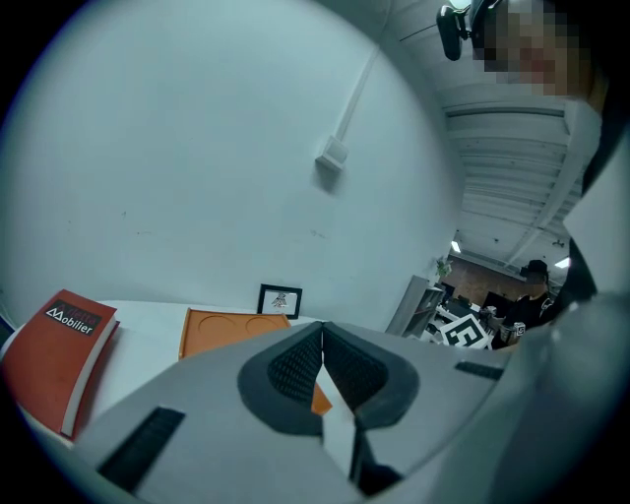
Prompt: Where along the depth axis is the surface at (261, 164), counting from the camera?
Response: 365 mm

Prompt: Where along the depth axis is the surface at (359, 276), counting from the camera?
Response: 696 mm

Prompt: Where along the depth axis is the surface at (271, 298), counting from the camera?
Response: 474 mm

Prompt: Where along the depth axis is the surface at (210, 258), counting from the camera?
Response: 367 mm

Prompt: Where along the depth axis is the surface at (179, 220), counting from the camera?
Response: 302 mm

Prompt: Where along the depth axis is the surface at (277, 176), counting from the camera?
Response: 396 mm

